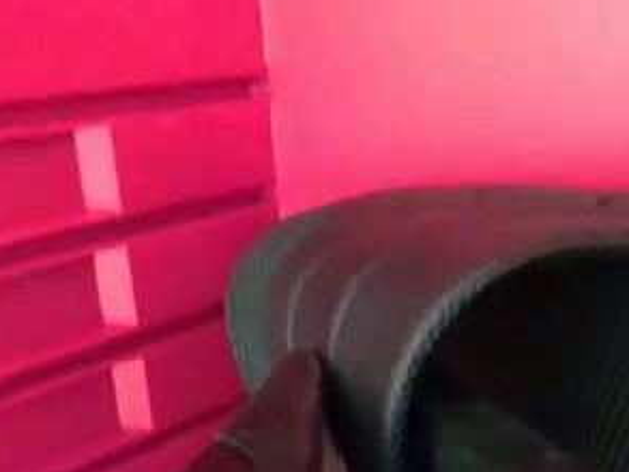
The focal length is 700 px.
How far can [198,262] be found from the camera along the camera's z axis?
7.05 inches

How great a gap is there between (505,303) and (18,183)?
0.339 feet

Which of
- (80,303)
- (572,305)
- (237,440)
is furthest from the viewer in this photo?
(80,303)

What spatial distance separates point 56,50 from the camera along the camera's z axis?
152mm

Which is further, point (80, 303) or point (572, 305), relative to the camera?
point (80, 303)

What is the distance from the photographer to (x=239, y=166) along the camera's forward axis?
7.39 inches

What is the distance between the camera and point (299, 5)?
0.183m

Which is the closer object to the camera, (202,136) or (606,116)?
(606,116)

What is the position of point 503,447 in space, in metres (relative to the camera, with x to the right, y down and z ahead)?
(0.020, 0.022, 0.072)

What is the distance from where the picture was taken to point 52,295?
15.4 centimetres

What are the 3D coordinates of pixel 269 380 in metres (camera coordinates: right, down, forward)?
(-0.006, 0.020, 0.093)

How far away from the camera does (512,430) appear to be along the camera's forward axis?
7.7cm

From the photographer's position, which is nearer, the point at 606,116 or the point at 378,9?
the point at 606,116

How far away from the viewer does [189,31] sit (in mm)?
175

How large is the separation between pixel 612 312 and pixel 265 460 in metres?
0.082

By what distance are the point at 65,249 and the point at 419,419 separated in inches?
3.92

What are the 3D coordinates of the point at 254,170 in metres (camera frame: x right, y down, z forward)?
(-0.017, -0.018, 0.191)

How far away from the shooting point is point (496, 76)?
151mm

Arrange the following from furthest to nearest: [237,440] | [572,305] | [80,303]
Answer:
[80,303] → [572,305] → [237,440]

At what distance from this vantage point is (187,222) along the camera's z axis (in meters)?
0.177

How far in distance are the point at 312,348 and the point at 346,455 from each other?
0.065 ft

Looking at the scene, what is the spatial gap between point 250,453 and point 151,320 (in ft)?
0.345
